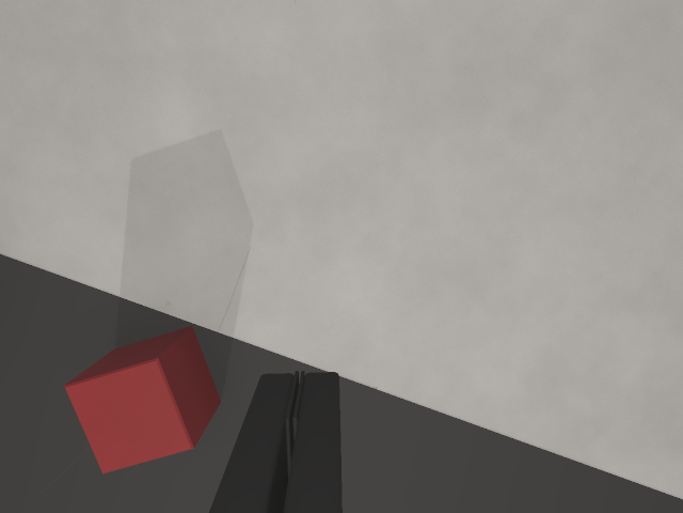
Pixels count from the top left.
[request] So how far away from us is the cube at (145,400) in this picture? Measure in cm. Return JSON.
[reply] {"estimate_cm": 23.4}
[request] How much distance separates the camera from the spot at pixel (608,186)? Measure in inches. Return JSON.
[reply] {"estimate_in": 10.3}
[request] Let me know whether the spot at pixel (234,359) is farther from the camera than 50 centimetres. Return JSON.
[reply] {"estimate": false}
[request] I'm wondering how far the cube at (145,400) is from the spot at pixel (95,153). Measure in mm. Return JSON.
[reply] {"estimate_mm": 142}
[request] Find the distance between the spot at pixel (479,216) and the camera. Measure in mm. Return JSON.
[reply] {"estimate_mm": 266}
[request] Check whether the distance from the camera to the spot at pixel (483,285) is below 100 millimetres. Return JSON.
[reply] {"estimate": false}
